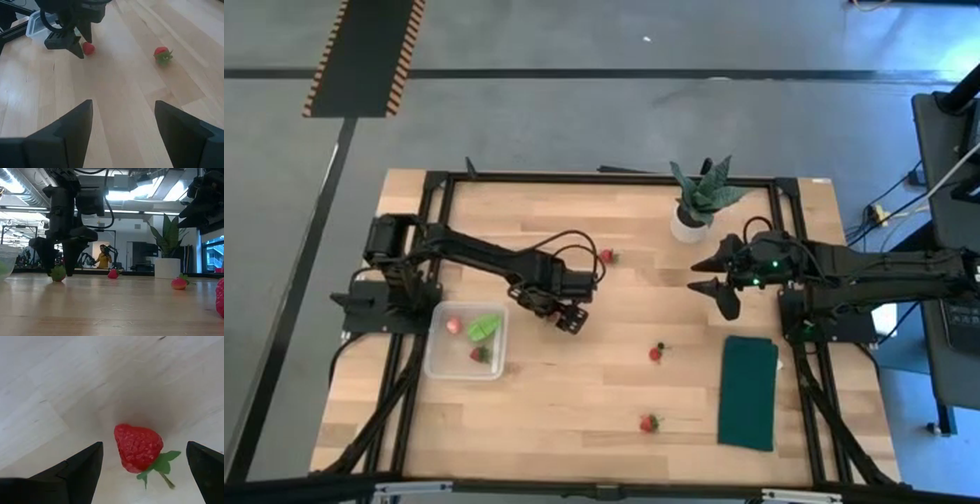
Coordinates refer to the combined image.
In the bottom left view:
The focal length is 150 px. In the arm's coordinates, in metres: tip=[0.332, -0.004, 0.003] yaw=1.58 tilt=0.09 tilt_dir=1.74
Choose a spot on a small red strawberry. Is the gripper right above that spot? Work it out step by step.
Small red strawberry: at (137, 448)
Going straight down, the gripper lands at: (141, 447)
Gap right in the picture ~ -0.005 m
Gap up in the picture ~ 0.006 m
Picture right, in the arm's axes = (cos(yaw), sin(yaw)) = (cos(1.58), sin(1.58)) = (-0.009, 1.000)
Picture up, in the arm's axes = (-sin(yaw), cos(yaw)) = (-1.000, -0.009)
Move = gap right * picture right + gap up * picture up = -0.005 * (-0.009, 1.000) + 0.006 * (-1.000, -0.009) = (-0.006, -0.005) m
Goal = tip + move = (0.332, -0.004) + (-0.006, -0.005) = (0.326, -0.009) m
Distance to move = sqrt((-0.006)**2 + (-0.005)**2) = 0.008 m
Lined up (within 0.02 m)? 0.008 < 0.02, so yes
